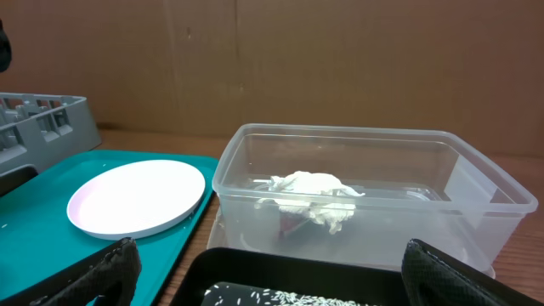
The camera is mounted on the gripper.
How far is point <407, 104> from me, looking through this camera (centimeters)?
56
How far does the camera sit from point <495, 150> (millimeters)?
571
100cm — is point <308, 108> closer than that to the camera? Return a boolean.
true
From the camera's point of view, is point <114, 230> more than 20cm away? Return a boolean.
true
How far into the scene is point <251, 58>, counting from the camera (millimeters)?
563
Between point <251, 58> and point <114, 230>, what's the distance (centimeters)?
40
